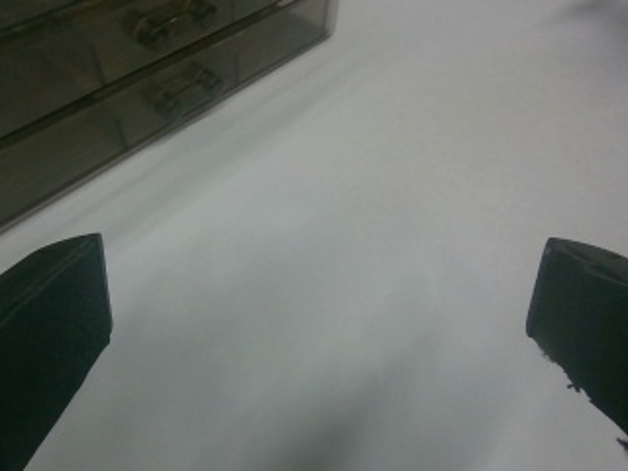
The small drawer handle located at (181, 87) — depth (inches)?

Looks like 7.7 in.

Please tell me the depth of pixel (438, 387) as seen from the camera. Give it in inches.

It's 6.1 in away.

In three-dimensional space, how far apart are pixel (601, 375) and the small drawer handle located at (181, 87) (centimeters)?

Roughly 18.9 cm.

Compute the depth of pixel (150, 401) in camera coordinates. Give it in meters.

I'd say 0.139 m.

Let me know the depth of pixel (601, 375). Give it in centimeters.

It's roughly 7.5 cm from the lens.

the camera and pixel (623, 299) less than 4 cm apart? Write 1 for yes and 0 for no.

0

